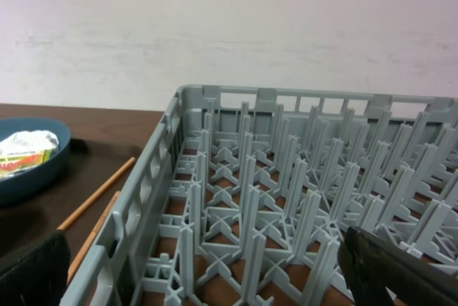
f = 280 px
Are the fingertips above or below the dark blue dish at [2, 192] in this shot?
In the shot, the fingertips are below the dark blue dish at [2, 192].
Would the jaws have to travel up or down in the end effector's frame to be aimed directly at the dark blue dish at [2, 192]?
It's down.
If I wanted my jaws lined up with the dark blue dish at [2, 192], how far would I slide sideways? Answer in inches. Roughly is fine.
9 in left or so.
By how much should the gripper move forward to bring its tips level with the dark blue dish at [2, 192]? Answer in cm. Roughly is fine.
I'd say 20 cm.
